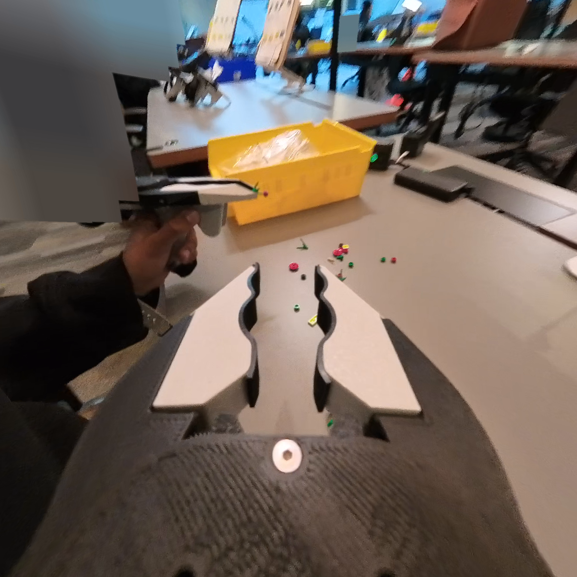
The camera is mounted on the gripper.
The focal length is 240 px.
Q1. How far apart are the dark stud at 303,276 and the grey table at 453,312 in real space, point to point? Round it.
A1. Approximately 20 centimetres

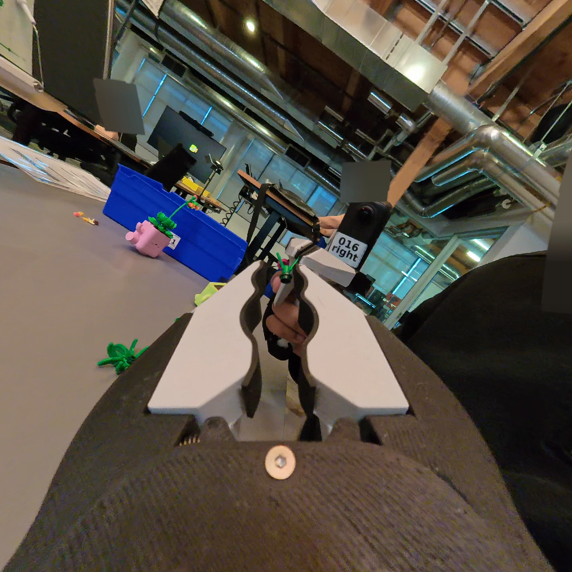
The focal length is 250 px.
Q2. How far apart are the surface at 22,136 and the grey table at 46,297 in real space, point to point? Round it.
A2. Approximately 257 centimetres

